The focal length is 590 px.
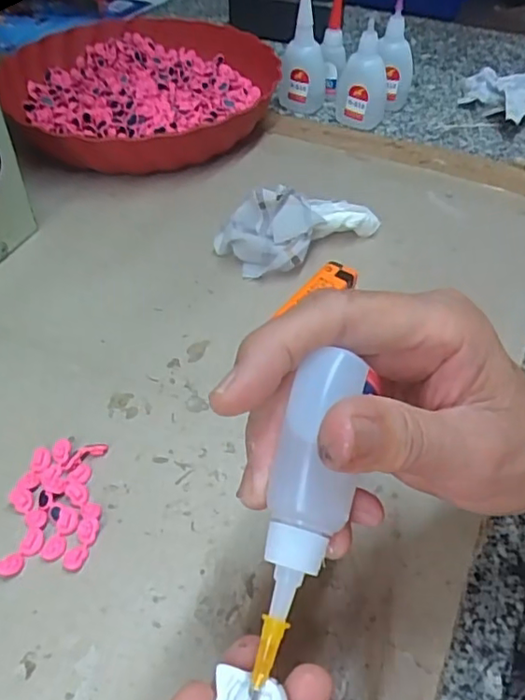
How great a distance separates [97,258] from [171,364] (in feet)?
0.38

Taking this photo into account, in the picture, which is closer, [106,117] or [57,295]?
[57,295]

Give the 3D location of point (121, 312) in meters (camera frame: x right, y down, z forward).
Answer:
(-0.090, -0.024, 0.376)

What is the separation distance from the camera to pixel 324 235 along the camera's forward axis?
0.41 metres

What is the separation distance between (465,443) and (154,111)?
429 mm

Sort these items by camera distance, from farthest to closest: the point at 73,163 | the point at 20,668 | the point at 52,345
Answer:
the point at 73,163
the point at 52,345
the point at 20,668

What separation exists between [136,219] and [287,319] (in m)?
0.31

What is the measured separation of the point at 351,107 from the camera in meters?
0.55

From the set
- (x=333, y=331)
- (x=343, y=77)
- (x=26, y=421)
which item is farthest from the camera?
(x=343, y=77)

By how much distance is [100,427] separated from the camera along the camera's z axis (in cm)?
31.4

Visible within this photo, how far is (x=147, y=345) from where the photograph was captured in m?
0.35

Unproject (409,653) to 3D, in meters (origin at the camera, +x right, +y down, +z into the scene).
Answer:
(0.060, 0.124, 0.245)

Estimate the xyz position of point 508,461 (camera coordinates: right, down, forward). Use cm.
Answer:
(7.3, 3.3, 17.9)

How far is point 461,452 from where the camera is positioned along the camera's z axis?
0.17 m

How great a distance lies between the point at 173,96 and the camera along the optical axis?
54.7 centimetres

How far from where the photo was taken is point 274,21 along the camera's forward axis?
0.69 meters

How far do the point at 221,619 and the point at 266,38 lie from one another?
672 millimetres

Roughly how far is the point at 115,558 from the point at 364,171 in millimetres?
367

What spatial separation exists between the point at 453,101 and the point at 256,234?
332 mm

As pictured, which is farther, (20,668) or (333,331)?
(20,668)

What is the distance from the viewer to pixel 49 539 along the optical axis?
268 millimetres

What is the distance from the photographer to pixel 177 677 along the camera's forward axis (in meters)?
0.23

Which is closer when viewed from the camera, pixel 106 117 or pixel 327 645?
pixel 327 645
